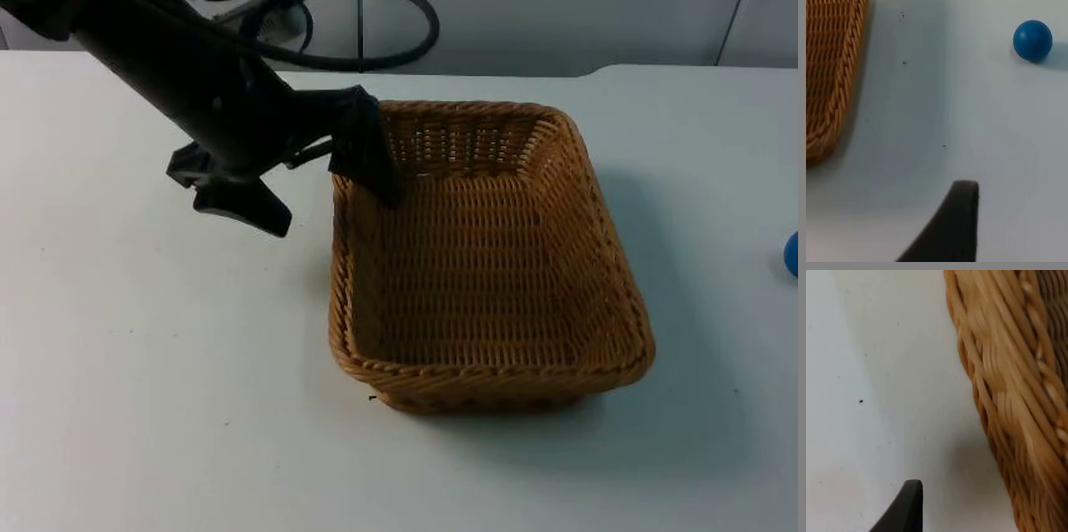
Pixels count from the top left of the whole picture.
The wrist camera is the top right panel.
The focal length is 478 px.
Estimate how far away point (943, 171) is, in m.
0.440
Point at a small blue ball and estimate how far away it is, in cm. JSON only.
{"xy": [1031, 40], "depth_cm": 49.7}
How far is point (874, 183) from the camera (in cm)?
43.4
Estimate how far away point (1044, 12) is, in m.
0.577
